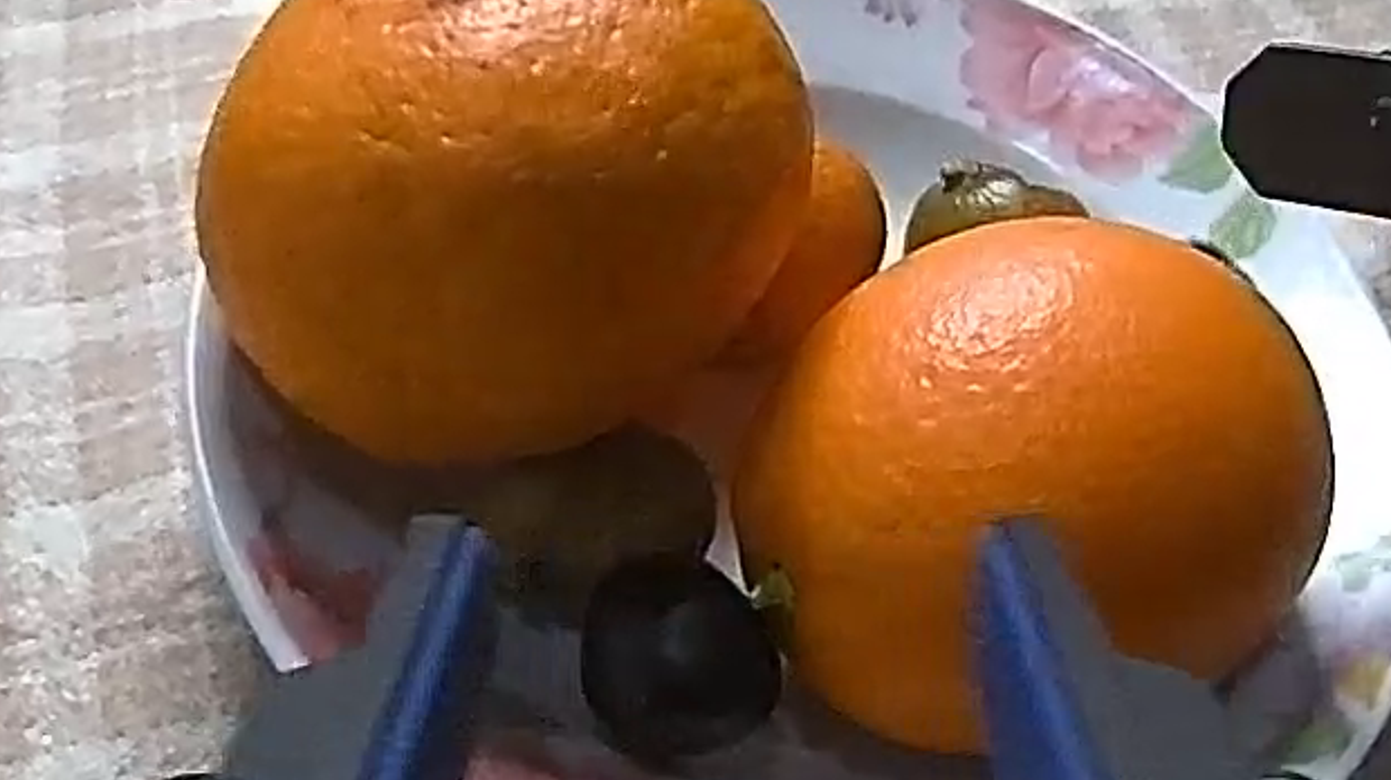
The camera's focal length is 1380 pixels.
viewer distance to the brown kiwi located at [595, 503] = 0.168 metres
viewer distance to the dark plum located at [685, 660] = 0.149 metres
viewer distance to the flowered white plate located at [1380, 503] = 0.185 metres
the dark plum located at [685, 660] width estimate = 0.023 metres
